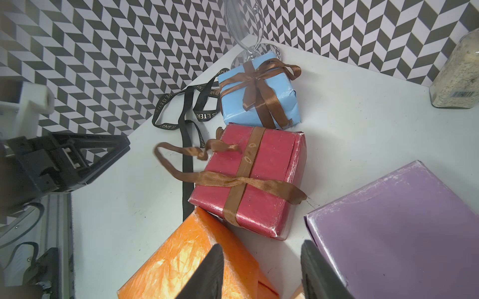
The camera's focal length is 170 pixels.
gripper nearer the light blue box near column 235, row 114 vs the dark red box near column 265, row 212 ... the dark red box
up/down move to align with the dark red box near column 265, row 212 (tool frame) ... 57 millimetres down
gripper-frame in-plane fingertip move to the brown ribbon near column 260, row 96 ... 14 millimetres to the right, 43 millimetres up
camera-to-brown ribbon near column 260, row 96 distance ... 295 millimetres
